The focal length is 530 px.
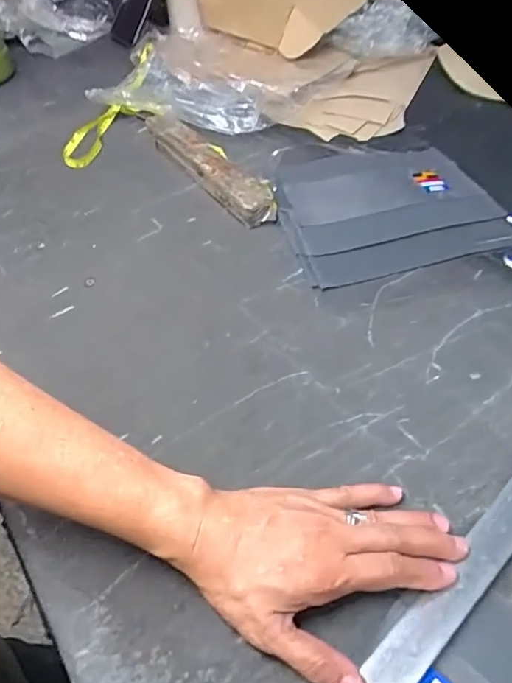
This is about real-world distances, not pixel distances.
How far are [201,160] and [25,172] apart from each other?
24.9 centimetres

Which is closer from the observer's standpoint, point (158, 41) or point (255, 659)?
point (255, 659)

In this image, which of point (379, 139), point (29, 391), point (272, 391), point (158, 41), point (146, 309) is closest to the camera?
point (29, 391)

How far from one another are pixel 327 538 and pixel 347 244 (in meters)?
0.330

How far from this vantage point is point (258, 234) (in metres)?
0.612

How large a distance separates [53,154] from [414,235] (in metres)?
0.499

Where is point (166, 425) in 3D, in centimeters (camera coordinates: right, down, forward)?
(-7.5, 7.0, 44.5)

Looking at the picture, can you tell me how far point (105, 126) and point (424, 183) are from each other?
0.479 metres

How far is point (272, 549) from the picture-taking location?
33.2 centimetres

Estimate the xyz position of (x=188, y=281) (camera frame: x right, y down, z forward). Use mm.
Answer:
(-72, -64, 571)

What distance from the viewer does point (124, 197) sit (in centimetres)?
66.6

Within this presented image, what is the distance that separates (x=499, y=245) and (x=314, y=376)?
26.1cm

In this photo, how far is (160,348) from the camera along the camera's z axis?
0.509 meters

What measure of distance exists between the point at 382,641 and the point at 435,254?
0.377m

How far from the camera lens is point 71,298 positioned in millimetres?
557

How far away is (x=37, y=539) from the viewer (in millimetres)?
391

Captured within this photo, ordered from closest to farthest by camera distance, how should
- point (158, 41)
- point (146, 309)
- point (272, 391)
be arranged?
point (272, 391)
point (146, 309)
point (158, 41)

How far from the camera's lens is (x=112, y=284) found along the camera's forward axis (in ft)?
1.875

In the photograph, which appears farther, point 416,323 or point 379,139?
point 379,139

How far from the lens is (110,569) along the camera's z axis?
14.72 inches

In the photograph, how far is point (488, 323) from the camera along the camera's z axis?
498 mm

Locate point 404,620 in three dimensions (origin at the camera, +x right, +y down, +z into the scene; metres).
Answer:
(0.094, 0.176, 0.335)

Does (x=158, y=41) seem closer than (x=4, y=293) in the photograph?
No
